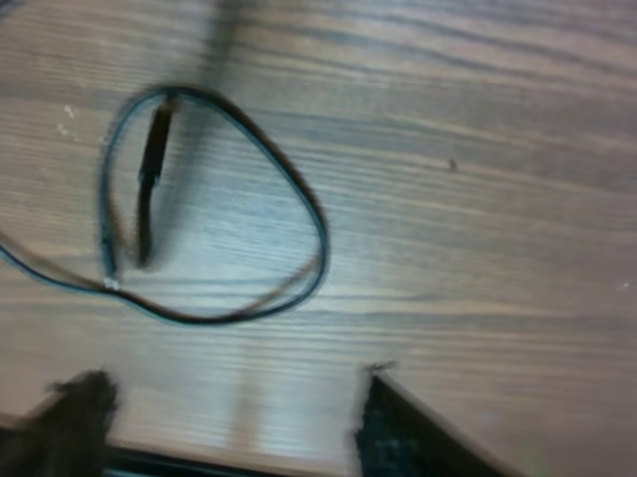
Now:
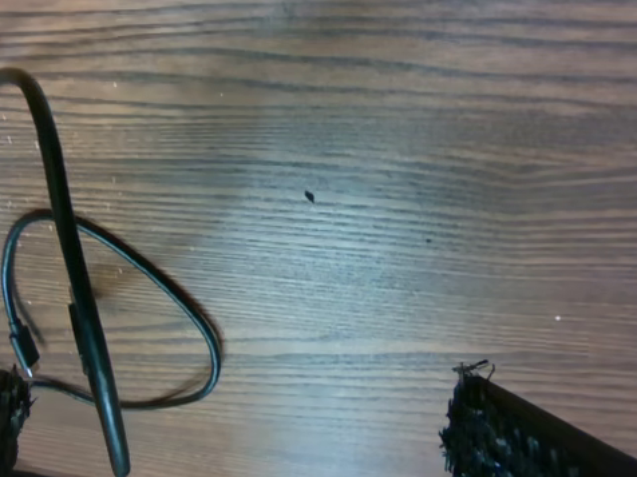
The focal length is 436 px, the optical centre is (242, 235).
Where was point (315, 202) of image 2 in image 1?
[455, 170]
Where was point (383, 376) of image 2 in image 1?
[460, 335]
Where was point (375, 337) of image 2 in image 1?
[465, 298]
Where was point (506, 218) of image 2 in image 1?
[611, 196]
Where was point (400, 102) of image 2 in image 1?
[558, 88]
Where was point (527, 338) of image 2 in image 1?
[594, 303]
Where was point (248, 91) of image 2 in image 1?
[430, 63]
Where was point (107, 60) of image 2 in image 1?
[307, 17]
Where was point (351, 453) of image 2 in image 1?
hidden
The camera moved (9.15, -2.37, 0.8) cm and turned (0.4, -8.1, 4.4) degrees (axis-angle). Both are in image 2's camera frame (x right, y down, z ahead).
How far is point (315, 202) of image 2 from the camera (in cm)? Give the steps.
Same point in image 1: (455, 170)
Lens distortion: small
With the camera's turn undone = (455, 170) rotated by (-0.4, 8.1, -4.4) degrees = (531, 148)
Shift in x = 531 - 315 = 216 px
Pixels from centre = 531 - 242 = 289 px
Depth = (focal length · move right - pixels from centre · move ahead) / shift = (436 · 9.15 - 289 · 0.8) / 216 = (3989.4 - 231.2) / 216 = 3758.2 / 216 = 17.4 cm
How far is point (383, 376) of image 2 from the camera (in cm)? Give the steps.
Same point in image 1: (460, 335)
Lens distortion: small
With the camera's turn undone = (460, 335) rotated by (-0.4, 8.1, -4.4) degrees = (552, 326)
Shift in x = 552 - 383 = 169 px
Pixels from centre = 552 - 242 = 310 px
Depth = (focal length · move right - pixels from centre · move ahead) / shift = (436 · 9.15 - 310 · 0.8) / 169 = (3989.4 - 248) / 169 = 3741.4 / 169 = 22.1 cm
